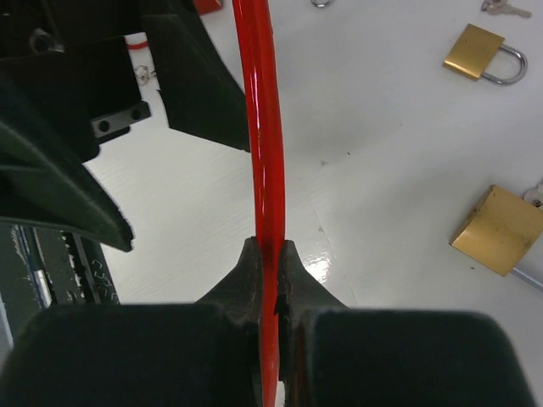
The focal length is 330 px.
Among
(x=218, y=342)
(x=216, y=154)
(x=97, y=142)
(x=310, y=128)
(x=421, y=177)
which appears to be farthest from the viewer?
(x=216, y=154)

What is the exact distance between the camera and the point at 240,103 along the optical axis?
0.505 feet

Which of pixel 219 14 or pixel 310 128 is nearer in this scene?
pixel 310 128

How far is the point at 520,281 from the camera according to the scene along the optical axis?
0.257 m

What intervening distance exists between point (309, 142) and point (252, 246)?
20.1cm

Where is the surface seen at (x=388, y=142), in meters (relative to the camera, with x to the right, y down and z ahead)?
(0.100, -0.058, 0.292)

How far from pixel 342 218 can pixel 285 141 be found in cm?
9.1

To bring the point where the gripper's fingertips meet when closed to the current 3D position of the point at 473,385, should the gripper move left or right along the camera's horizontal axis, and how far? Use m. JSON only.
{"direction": "right", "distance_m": 0.019}

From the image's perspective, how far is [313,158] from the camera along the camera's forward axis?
1.018 ft

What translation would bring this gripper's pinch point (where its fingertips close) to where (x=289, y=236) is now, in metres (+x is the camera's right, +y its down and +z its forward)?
(0.015, 0.009, 0.164)

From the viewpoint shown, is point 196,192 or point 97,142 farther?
point 196,192

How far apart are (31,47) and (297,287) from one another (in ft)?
0.497

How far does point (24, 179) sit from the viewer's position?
0.121m

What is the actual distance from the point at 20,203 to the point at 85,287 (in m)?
0.297

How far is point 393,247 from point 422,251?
24 mm

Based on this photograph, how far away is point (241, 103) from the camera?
0.506 feet

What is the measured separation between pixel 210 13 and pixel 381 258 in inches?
11.97

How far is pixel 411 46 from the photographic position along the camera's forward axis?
0.290m

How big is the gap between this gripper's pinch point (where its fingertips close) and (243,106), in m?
0.067

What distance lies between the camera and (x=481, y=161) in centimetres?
27.0

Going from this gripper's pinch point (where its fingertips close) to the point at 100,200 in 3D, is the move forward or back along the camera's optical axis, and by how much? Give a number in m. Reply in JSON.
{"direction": "back", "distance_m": 0.046}

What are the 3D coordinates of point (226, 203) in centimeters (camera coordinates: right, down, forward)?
(-4.8, -0.3, 33.4)

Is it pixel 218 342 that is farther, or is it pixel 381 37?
pixel 381 37

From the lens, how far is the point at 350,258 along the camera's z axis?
0.296 metres

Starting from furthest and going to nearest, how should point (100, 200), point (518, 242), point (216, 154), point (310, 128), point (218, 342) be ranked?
point (216, 154), point (310, 128), point (518, 242), point (100, 200), point (218, 342)

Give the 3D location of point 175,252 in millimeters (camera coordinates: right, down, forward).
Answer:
(-104, 47, 348)

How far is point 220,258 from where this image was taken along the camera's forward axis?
1.091 ft
